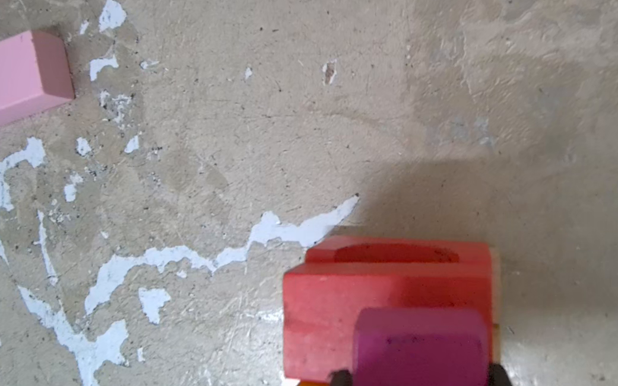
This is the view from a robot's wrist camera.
> Judging from the image, how far is the point at (470, 179) from the point at (415, 223) (centimeters)? Format: JSON
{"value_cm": 2.9}
> For the point at (357, 340) and the point at (415, 223), which is farther from the camera? Format: JSON
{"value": "point at (415, 223)"}
> Who is nearer to the camera, the point at (370, 335) or the point at (470, 179)? Format: JSON
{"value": "point at (370, 335)"}
> How far does the point at (412, 285) lie from the point of view of this shot (centimeters)? Format: JSON
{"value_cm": 10.9}
> Which is closest to the camera between the point at (361, 47) and the point at (76, 40)? Format: JSON
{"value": "point at (361, 47)"}
> If you stretched a string from the point at (361, 47) straight to the point at (76, 40), how long would it be (centimeters)? Format: JSON
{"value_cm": 14.1}
